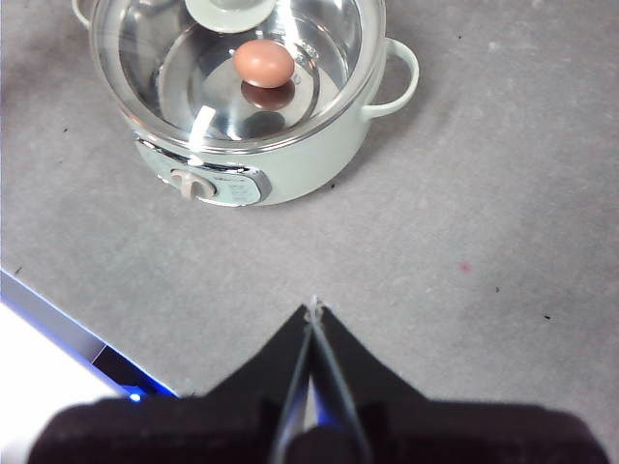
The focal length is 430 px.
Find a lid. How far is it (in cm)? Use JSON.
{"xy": [170, 72], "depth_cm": 43.7}
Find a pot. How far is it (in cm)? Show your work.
Location: (233, 144)
Edge pixels: (118, 102), (406, 102)
Apparent span = 406 - 118 = 288 px
Physical span ~ 22.8 cm
Distance from the camera = focal length * physical span / apparent span = 430 * 22.8 / 288 = 34.0 cm
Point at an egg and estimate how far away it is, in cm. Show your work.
Location: (263, 63)
Edge pixels: (234, 57), (293, 69)
Apparent span = sqrt((293 - 234)**2 + (69 - 57)**2) = 60 px
Physical span ~ 5.1 cm
Distance from the camera = focal length * physical span / apparent span = 430 * 5.1 / 60 = 36.5 cm
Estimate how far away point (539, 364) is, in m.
0.414
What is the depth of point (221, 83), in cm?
45.8
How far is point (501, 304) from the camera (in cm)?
42.9
